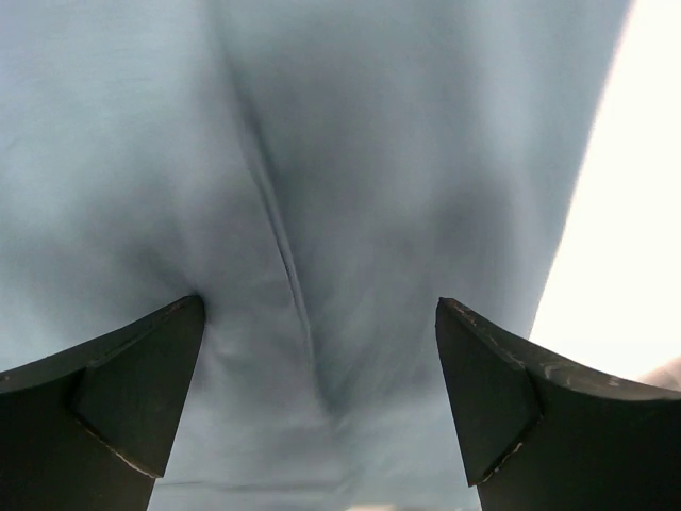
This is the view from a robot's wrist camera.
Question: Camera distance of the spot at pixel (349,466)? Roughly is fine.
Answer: Depth: 21 centimeters.

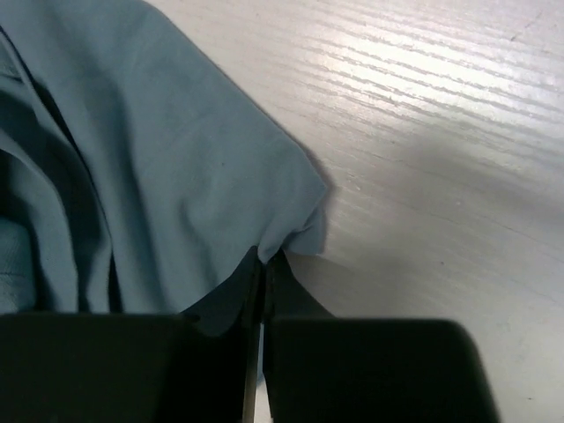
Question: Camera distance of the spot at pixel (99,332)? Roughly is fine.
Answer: Depth: 3 centimeters.

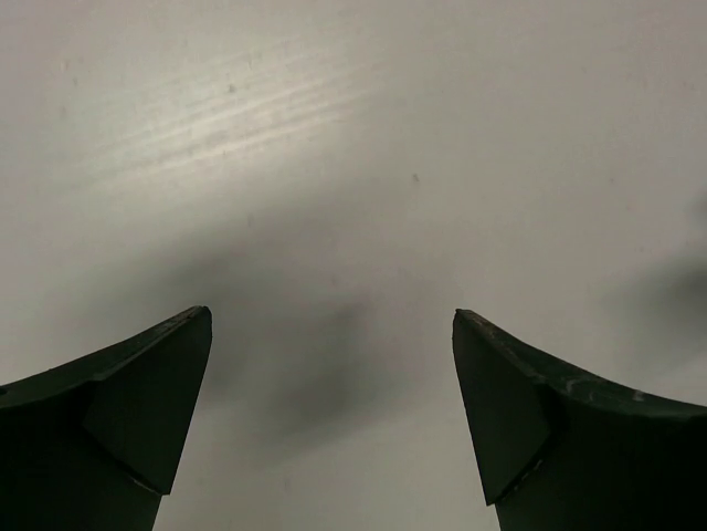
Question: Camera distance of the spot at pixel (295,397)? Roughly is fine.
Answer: Depth: 24 centimeters.

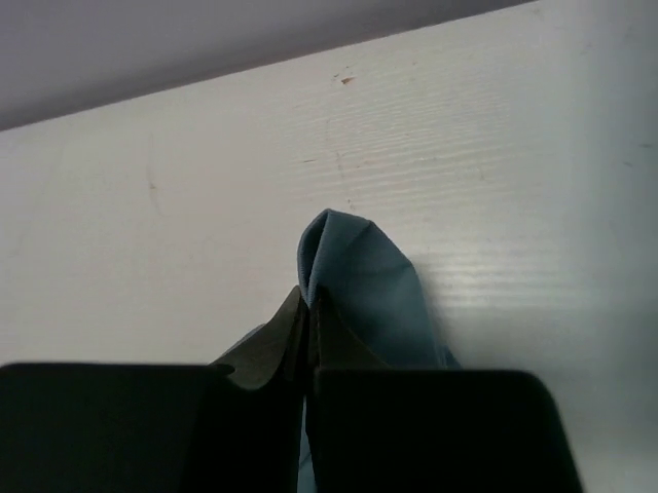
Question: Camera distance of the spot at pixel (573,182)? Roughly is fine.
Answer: Depth: 17 centimeters.

